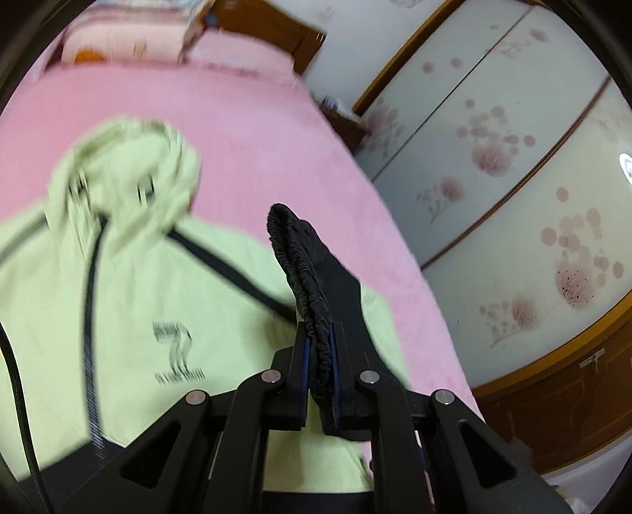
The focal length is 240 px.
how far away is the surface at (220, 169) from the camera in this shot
37.8 cm
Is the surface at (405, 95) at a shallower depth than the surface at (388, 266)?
no
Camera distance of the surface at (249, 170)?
41.7 cm
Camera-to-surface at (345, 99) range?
152.2 cm
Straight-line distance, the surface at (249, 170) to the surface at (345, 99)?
159.8 cm
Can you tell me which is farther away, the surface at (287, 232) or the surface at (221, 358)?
the surface at (221, 358)
